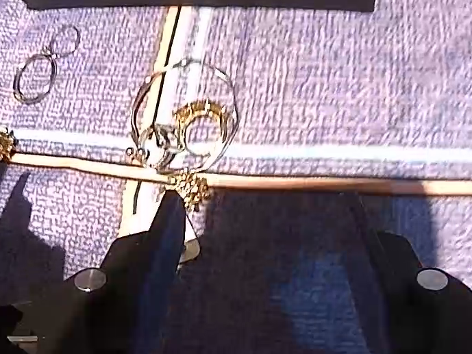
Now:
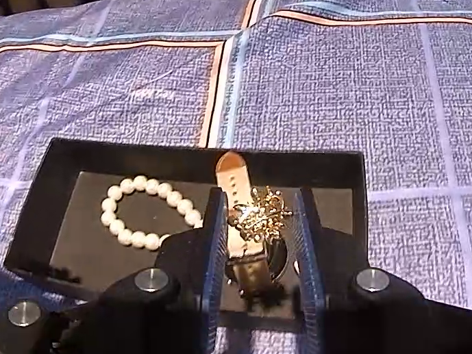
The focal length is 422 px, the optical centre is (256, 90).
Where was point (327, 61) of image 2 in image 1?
out of view
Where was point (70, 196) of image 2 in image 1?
out of view
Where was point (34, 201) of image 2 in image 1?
out of view
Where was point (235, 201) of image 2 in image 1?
out of view
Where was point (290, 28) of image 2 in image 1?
out of view
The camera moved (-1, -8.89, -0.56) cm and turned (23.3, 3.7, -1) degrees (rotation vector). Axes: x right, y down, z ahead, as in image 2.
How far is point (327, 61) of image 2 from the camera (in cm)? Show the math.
In image 1: out of view, so can't triangulate
Estimated depth ≈ 32.2 cm
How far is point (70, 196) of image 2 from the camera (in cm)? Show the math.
In image 1: out of view, so can't triangulate
Estimated depth ≈ 27.0 cm
